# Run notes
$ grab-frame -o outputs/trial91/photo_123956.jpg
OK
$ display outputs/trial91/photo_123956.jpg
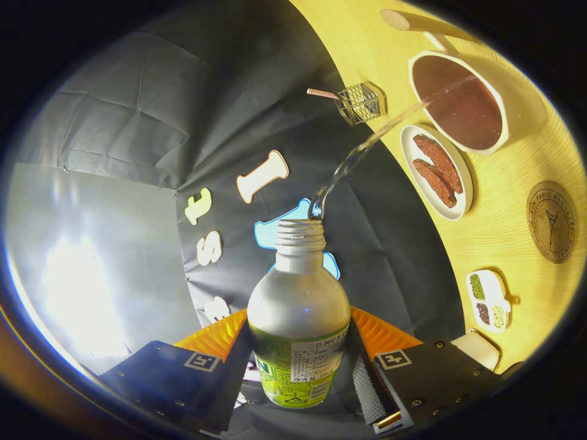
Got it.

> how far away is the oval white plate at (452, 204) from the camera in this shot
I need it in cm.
27.1cm
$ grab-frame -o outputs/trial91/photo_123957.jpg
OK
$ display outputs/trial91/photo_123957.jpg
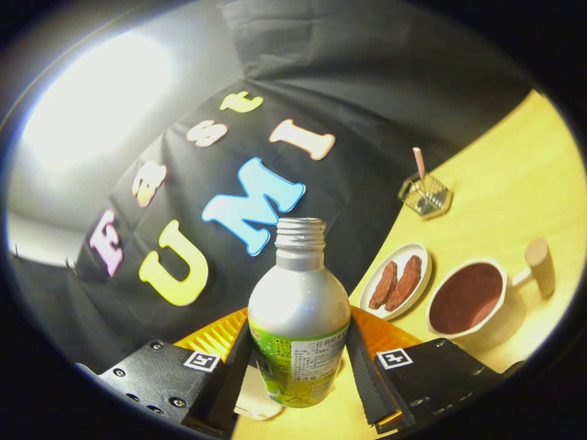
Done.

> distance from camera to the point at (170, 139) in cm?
88.5cm
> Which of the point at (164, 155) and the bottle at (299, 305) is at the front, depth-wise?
the bottle at (299, 305)
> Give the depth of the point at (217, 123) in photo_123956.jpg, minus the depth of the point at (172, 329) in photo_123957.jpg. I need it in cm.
29.4cm
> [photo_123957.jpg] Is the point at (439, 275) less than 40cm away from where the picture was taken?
yes
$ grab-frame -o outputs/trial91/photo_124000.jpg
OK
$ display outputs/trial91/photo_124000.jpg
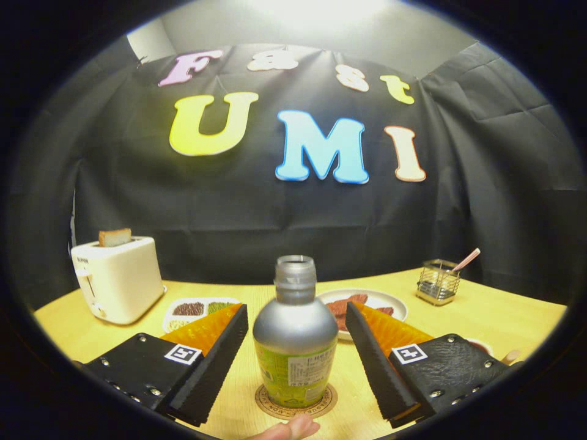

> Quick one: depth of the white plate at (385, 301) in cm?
37.1cm
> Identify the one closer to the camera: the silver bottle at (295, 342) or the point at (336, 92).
the silver bottle at (295, 342)
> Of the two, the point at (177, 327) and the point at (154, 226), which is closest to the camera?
the point at (177, 327)
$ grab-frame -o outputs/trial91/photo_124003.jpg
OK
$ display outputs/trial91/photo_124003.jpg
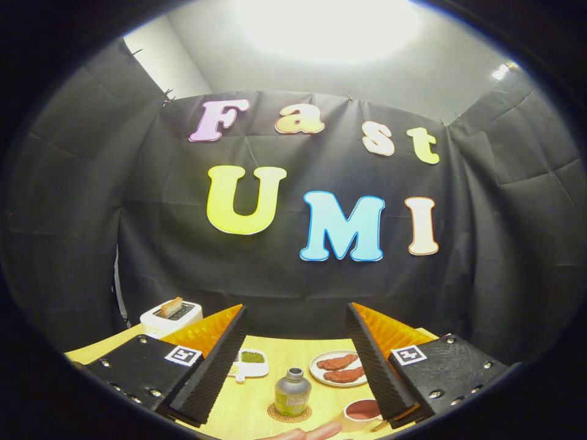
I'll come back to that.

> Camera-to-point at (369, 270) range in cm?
71.0cm
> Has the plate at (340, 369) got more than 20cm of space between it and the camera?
yes
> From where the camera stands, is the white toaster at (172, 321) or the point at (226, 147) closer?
the white toaster at (172, 321)
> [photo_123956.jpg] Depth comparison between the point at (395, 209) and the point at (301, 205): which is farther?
the point at (301, 205)
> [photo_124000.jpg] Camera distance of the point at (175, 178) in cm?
54.3cm
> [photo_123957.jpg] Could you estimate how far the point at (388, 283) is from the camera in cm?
35.6cm
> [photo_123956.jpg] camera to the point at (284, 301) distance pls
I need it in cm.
9.5cm
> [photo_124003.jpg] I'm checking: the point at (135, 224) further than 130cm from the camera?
no
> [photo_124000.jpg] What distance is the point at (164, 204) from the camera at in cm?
53.6cm
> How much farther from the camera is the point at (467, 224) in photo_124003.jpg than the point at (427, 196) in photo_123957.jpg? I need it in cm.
37.0cm
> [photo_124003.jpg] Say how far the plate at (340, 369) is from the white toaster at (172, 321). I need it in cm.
47.3cm
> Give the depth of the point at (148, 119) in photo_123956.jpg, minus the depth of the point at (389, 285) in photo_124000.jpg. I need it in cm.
17.2cm
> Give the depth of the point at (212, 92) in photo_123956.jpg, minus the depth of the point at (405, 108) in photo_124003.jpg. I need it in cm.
-26.1cm
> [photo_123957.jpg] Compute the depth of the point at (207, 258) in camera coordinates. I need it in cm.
65.5cm
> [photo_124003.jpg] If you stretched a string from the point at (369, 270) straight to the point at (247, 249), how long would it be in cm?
46.8cm
